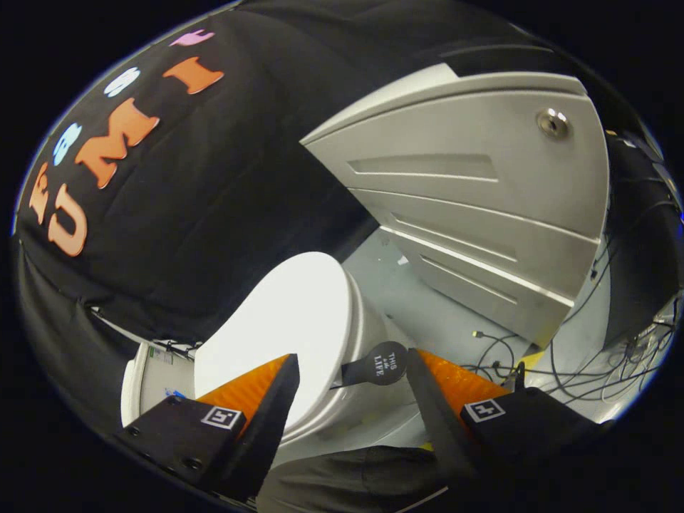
The estimated depth of the pale floor located at (429, 306) from the camera is 494 mm.
The camera sees the point at (427, 332) at a depth of 457 mm.
The point at (464, 338) sits 392 mm from the camera.
The depth of the point at (425, 333) is 458 mm.
The point at (464, 338) and the pale floor located at (429, 306) sit about 127 mm from each other.
The range from the camera to the point at (480, 336) is 369 mm.
